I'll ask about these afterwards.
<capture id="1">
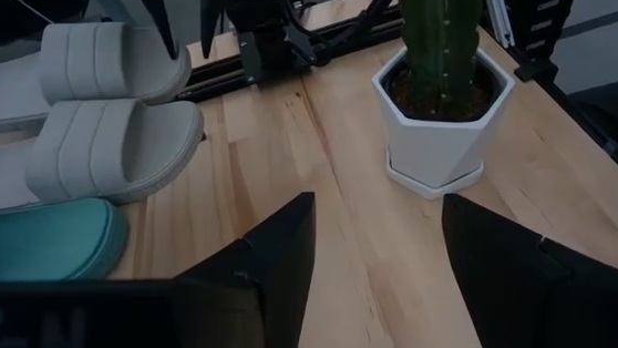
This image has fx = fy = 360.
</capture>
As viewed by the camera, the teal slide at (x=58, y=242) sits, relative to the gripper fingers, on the left.
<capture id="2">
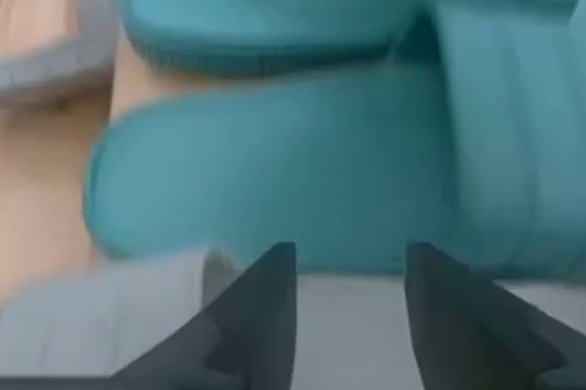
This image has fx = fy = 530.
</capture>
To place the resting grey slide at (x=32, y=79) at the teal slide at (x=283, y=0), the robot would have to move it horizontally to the right in the image.
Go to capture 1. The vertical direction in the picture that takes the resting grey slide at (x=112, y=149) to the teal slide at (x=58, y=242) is down.
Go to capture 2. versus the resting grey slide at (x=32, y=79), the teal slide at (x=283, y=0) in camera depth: closer
